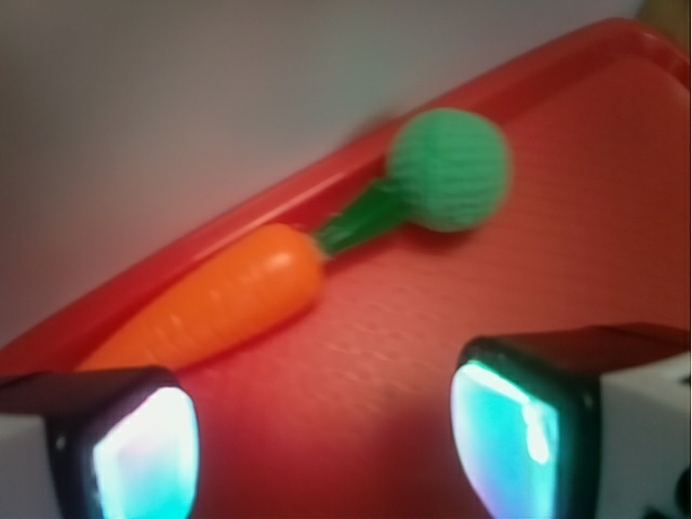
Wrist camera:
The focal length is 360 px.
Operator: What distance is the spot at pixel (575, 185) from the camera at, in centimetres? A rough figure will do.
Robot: Roughly 12 centimetres
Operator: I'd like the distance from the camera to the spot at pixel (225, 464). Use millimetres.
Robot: Roughly 90 millimetres
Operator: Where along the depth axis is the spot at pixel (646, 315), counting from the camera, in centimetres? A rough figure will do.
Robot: Roughly 11 centimetres
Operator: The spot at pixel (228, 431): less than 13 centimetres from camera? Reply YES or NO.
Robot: YES
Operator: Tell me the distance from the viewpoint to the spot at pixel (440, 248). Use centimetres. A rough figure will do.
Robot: Roughly 11 centimetres
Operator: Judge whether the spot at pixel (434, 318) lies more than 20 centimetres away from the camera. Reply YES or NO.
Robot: NO
